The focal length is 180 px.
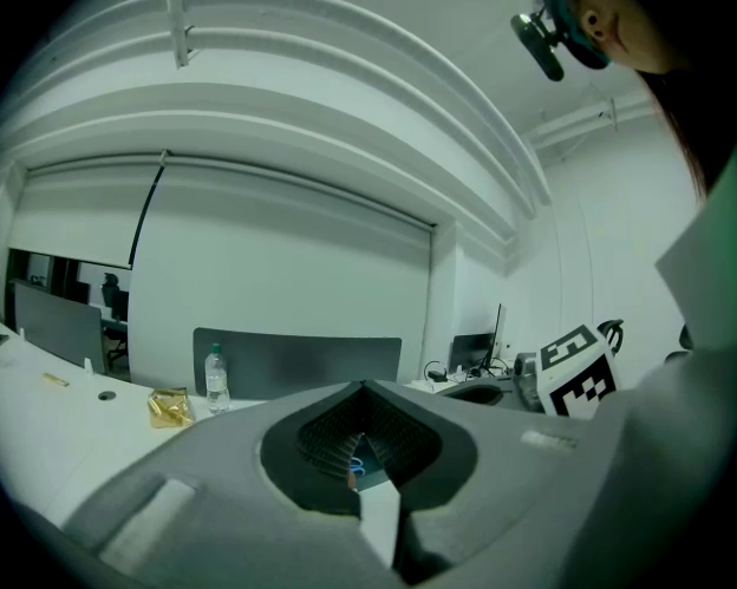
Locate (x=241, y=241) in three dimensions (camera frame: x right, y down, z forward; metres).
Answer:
(-0.605, -0.255, 0.725)

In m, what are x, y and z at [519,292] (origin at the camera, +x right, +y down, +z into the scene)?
(1.561, -0.024, 1.534)

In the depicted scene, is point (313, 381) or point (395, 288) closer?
point (313, 381)

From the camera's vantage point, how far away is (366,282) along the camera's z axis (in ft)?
3.398

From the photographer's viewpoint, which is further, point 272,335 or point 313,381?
point 313,381

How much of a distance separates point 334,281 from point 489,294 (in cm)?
137.2

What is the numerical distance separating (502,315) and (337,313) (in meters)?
0.990

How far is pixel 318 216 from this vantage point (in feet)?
2.975

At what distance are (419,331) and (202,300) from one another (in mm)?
1285

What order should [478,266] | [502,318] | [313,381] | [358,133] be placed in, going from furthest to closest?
[478,266] → [502,318] → [358,133] → [313,381]

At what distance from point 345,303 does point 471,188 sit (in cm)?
125.8

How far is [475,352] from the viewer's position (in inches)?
45.54

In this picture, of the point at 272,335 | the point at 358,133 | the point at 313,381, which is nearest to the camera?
the point at 272,335

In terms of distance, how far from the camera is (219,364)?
412 millimetres

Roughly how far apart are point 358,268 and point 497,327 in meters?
0.876

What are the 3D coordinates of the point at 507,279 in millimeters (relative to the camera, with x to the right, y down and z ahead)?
(1495, -165, 1642)

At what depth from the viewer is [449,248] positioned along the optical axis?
1177mm

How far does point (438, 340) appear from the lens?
1138 millimetres

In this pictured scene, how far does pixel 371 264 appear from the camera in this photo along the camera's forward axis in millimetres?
1054

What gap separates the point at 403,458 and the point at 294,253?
0.920m

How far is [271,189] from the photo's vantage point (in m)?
0.787

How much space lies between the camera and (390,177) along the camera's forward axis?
88.5cm

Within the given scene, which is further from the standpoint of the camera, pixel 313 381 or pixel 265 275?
pixel 265 275
